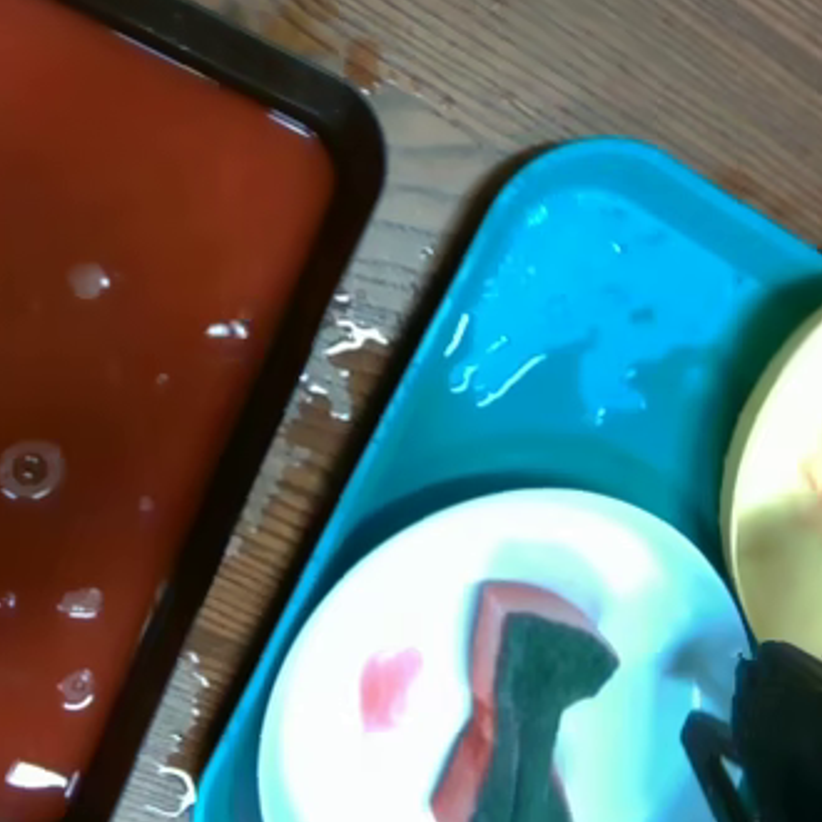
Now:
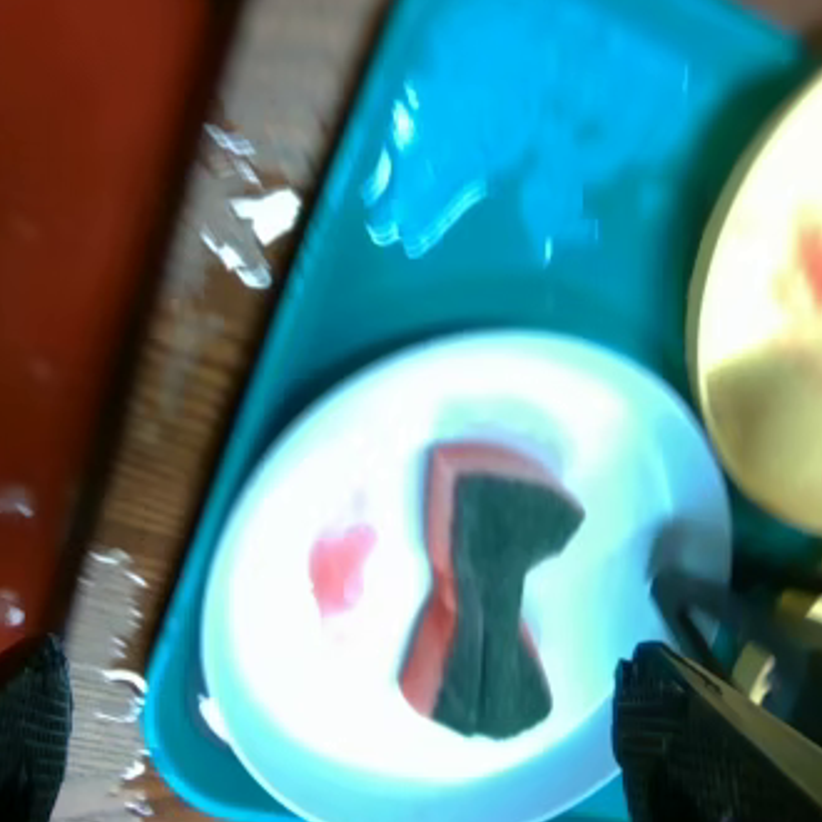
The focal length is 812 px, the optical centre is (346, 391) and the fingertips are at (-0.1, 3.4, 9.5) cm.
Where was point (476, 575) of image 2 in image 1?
[515, 709]
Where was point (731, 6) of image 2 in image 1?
[775, 222]
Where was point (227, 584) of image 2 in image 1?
[286, 693]
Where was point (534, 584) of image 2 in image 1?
[568, 723]
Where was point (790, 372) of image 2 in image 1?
[814, 548]
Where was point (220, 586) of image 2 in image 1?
[280, 694]
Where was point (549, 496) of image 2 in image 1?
[588, 642]
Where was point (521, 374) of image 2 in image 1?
[570, 528]
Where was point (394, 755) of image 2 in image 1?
out of view
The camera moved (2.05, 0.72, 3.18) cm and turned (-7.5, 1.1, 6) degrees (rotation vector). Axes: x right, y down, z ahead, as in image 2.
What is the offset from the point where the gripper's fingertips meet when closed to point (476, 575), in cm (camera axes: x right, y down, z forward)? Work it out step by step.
Match in image 1: (515, 709)
Lens distortion: small
Corrected for the turn = (515, 709) rotated by (7.5, -1.1, -6) degrees = (518, 573)
Parallax in x = 518 - 476 = 42 px
Pixels from centre = 518 - 346 = 172 px
Depth = (focal length * move right - pixels from centre * move ahead) / parallax = (812 * 2.05 - 172 * 3.18) / 42 = (1664.6 - 546.96) / 42 = 1117.64 / 42 = 26.6 cm
Right of the camera = (x - centre x) * depth / focal length = (476 - 346) * 26.6 / 812 = 4.3 cm
Down from the camera = (y - centre y) * depth / focal length = (575 - 391) * 26.6 / 812 = 6.0 cm
From the fingertips = (right, down, depth) - fingertips = (4.3, 6.0, 26.6) - (-0.1, 3.4, 9.5) = (4.4, 2.6, 17.1) cm
Between the fingers? no
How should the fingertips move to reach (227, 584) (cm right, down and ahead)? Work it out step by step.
Match in image 1: (286, 693)
Lens distortion: small
Corrected for the turn = (286, 693) rotated by (7.5, -1.1, -6) degrees = (298, 583)
Parallax in x = 298 - 227 = 71 px
Pixels from centre = 298 - 346 = -48 px
Depth = (focal length * move right - pixels from centre * move ahead) / parallax = (812 * 2.05 - (-48) * 3.18) / 71 = (1664.6 - (-152.64)) / 71 = 1817.24 / 71 = 25.6 cm
Right of the camera = (x - centre x) * depth / focal length = (227 - 346) * 25.6 / 812 = -3.8 cm
Down from the camera = (y - centre y) * depth / focal length = (584 - 391) * 25.6 / 812 = 6.1 cm
From the fingertips = (right, down, depth) - fingertips = (-3.8, 6.1, 25.6) - (-0.1, 3.4, 9.5) = (-3.7, 2.7, 16.1) cm
Between the fingers? no
